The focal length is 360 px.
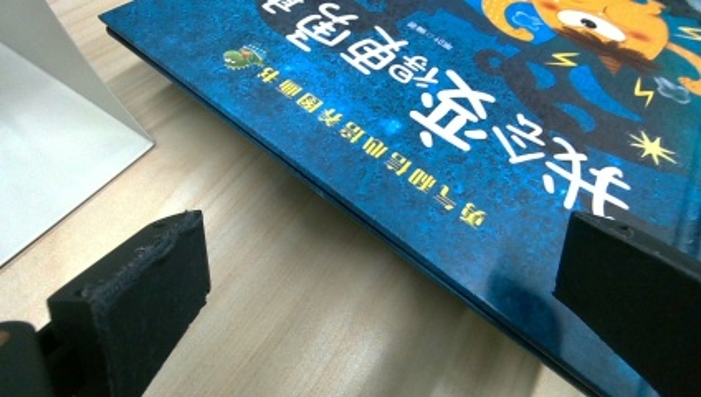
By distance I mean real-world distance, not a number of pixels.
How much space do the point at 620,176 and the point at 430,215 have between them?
2.96 inches

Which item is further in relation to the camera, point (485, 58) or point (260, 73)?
point (485, 58)

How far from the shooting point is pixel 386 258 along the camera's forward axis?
147 millimetres

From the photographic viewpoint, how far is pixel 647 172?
127mm

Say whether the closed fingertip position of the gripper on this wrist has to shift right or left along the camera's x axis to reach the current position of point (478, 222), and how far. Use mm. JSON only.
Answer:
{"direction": "right", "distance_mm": 26}

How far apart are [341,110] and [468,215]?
0.054 metres

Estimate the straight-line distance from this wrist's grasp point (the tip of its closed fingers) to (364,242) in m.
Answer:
0.038

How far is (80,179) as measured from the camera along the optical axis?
0.465 feet

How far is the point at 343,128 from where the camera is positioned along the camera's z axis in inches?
4.50

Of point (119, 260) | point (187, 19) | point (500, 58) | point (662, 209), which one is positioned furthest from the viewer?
point (500, 58)

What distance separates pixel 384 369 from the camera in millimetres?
126

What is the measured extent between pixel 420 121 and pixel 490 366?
0.093m

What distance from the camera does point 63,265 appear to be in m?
0.127

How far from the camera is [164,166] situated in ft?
0.500

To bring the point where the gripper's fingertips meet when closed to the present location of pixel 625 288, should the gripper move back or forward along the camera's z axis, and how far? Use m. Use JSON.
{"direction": "back", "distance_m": 0.044}

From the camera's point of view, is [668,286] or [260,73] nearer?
[668,286]

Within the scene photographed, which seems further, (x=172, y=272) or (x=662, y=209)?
(x=662, y=209)

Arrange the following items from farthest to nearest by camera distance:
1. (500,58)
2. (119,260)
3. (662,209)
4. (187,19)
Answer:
1. (500,58)
2. (187,19)
3. (662,209)
4. (119,260)

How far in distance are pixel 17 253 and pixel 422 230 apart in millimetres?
140

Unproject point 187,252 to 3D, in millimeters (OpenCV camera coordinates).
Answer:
(-34, 11, 74)

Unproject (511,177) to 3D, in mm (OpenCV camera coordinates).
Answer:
(51, -7, 113)

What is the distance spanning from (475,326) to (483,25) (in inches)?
5.49

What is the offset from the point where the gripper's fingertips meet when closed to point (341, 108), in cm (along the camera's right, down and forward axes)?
(-1.3, -3.8, 0.7)

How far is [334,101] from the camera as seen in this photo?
12.3 centimetres

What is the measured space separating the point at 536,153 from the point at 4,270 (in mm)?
188

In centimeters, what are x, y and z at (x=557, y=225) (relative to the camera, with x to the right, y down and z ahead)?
(6.0, 0.8, 10.4)

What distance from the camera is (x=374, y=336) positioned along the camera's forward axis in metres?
0.131
